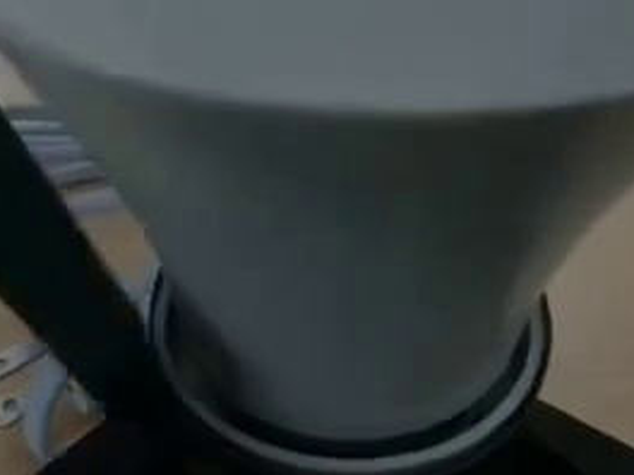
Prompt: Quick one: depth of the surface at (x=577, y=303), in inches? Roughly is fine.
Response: approx. 8in

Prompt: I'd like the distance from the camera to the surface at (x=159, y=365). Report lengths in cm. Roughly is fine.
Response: approx. 8cm

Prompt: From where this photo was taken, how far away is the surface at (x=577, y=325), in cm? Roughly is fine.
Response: approx. 19cm

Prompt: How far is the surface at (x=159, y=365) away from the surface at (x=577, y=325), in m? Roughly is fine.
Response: approx. 0.14m

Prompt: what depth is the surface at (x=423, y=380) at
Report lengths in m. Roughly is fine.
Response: approx. 0.07m

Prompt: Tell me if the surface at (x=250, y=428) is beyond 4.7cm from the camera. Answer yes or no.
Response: yes

